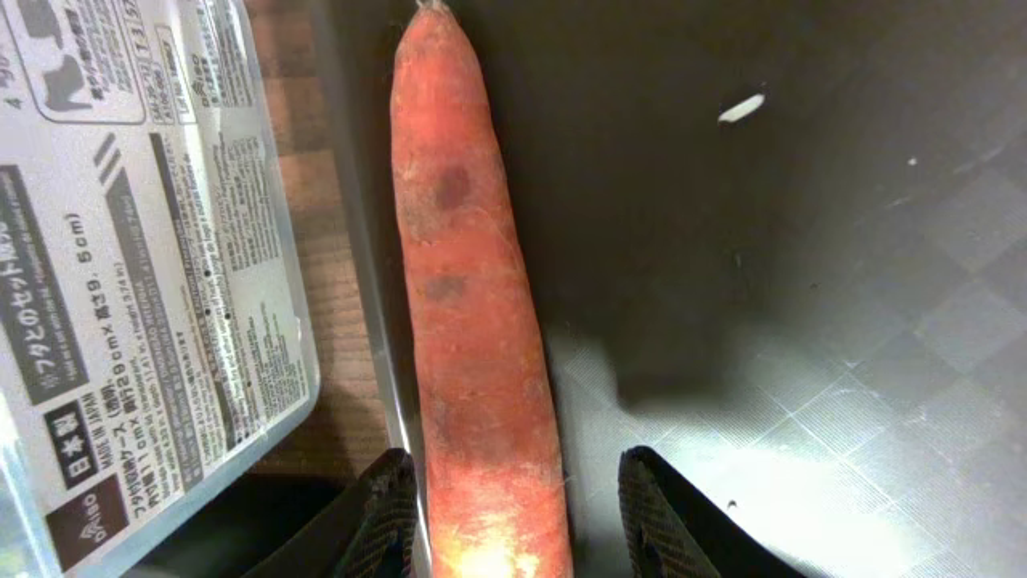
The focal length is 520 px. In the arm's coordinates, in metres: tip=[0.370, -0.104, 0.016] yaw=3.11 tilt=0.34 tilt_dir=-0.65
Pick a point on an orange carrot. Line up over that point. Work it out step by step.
Orange carrot: at (498, 506)
Spot straight below the gripper: (512, 474)
Error right in the picture: about -0.002 m
Error up in the picture: about -0.006 m
Picture right, in the arm's axes = (cos(yaw), sin(yaw)) = (cos(3.11), sin(3.11)) = (-1.000, 0.032)
Picture up, in the arm's axes = (-sin(yaw), cos(yaw)) = (-0.032, -1.000)
Move = error right * picture right + error up * picture up = -0.002 * (-1.000, 0.032) + (-0.006) * (-0.032, -1.000) = (0.002, 0.006) m
Goal = tip + move = (0.370, -0.104) + (0.002, 0.006) = (0.372, -0.098) m
Distance to move = sqrt(0.002^2 + 0.006^2) = 0.006 m
Lined up before moving (within 0.02 m)? 0.006 < 0.02, so yes
